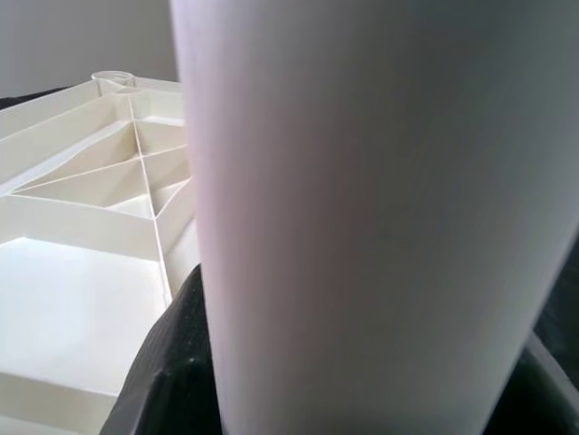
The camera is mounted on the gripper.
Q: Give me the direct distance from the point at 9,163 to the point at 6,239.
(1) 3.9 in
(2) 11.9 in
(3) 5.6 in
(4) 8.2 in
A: 1
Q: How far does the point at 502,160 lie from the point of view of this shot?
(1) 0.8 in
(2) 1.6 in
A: 2
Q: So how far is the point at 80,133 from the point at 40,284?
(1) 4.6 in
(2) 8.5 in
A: 2
